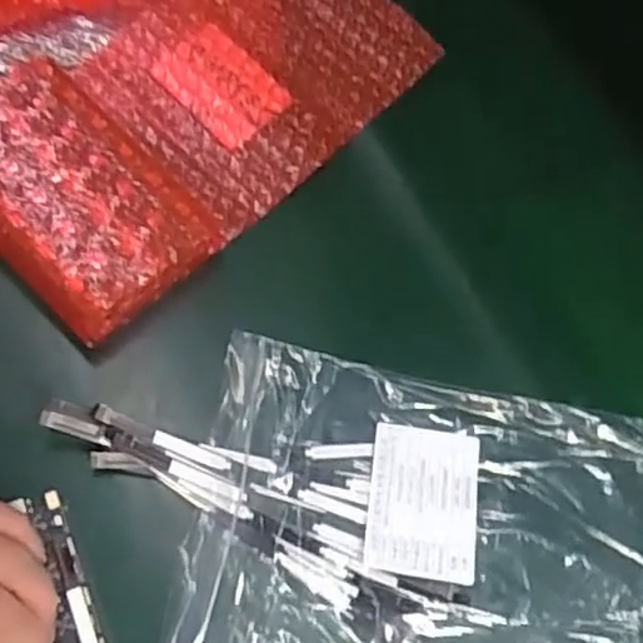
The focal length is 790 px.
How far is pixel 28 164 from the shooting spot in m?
0.392

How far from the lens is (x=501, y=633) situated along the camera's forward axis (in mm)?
355

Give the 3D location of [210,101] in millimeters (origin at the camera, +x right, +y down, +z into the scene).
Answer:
(-63, -126, 450)

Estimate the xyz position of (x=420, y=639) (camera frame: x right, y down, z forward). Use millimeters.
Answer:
(43, 139, 352)

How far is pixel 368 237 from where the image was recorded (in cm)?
42.4

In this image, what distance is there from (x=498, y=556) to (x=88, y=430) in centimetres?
19.7

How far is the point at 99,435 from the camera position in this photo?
35.9 cm

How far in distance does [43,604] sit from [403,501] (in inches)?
6.52

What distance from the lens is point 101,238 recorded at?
0.383m

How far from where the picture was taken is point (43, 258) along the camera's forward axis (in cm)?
37.6

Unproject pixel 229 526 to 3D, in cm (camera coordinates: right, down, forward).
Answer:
(-4.2, 9.3, 36.2)

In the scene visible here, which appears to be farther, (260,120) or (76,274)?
(260,120)

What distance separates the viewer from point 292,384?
1.293 ft

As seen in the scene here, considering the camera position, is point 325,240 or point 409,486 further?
point 325,240

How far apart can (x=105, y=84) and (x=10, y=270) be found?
0.427ft

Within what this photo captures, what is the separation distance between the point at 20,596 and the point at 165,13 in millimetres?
334

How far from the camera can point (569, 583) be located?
365mm

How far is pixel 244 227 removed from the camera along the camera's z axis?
42.9cm

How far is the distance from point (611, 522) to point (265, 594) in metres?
0.168

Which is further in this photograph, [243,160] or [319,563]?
[243,160]

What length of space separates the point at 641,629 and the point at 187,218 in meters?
0.284
